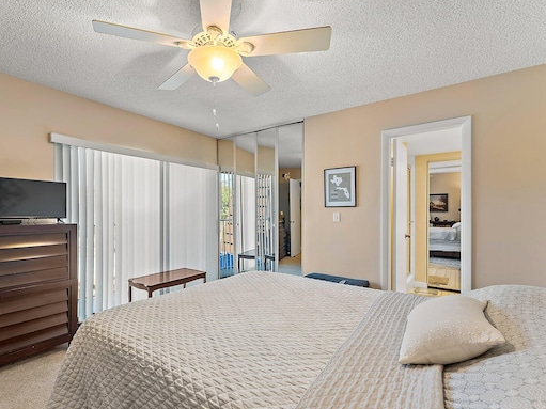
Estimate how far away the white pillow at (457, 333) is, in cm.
100.4
